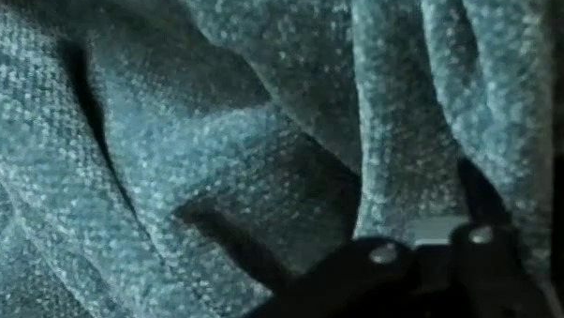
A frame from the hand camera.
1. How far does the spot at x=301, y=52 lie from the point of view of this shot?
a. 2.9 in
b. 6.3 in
b
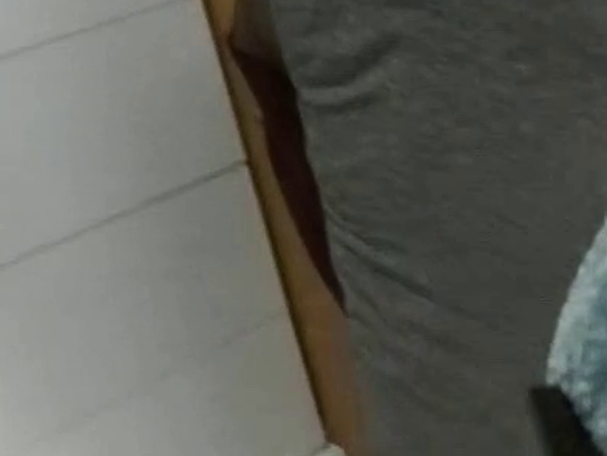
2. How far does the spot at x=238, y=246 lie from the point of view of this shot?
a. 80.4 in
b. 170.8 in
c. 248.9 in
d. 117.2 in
d
